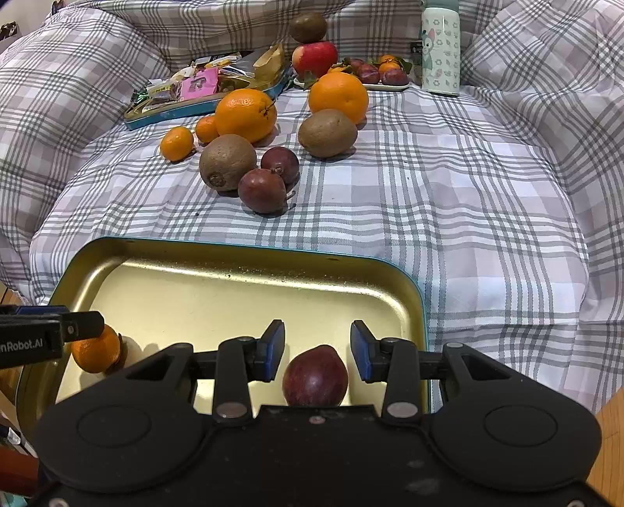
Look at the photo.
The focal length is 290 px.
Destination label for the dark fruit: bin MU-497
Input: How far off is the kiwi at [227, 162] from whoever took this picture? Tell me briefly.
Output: Somewhere near 239 mm.
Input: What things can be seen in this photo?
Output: There is a gold tray, a tray of wrapped snacks, a plate of fruit, a patterned bottle, and several loose oranges, brown fuzzy fruits and dark purple-red fruits.
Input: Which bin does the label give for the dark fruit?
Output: The label says the dark fruit goes to bin MU-497.
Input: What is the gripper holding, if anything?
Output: Nothing, its jaws are open.
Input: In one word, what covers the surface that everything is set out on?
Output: Cloth
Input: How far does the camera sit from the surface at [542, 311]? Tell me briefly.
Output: 175 mm from the camera.
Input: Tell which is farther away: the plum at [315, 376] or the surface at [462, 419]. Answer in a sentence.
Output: The plum at [315, 376] is the farther one.
